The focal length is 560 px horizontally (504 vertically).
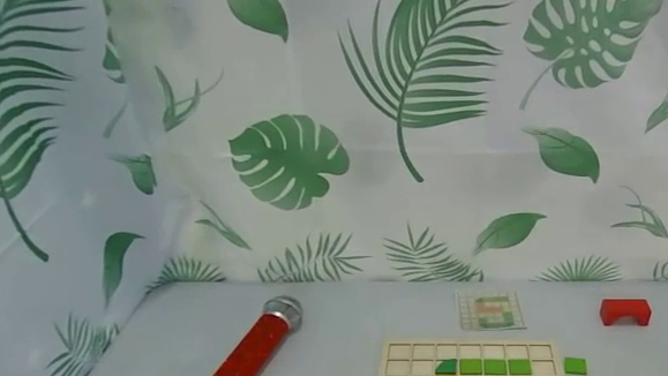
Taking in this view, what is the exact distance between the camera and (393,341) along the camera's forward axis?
699 millimetres

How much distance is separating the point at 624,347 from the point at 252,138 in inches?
21.69

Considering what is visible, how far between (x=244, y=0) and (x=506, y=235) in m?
0.446

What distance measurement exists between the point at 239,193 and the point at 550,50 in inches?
17.24

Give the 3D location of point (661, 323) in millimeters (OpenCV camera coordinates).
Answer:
(433, 199, 658)

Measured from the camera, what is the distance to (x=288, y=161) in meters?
0.753

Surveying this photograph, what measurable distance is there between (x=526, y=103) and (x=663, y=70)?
0.524 ft

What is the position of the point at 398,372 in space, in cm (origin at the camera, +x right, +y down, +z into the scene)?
(7.4, 24.4, 64.9)

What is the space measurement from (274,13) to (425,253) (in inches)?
15.25

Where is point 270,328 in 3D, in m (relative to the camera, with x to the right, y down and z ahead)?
(-0.077, 0.194, 0.715)

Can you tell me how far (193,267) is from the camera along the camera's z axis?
88.3 centimetres

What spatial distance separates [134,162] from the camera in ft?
2.281

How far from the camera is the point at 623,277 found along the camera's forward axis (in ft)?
2.506

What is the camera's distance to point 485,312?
2.411 feet

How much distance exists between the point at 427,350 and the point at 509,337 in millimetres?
108

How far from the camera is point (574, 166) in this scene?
0.663 m

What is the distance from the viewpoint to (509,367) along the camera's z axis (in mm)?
630

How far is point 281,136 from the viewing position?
0.735 m
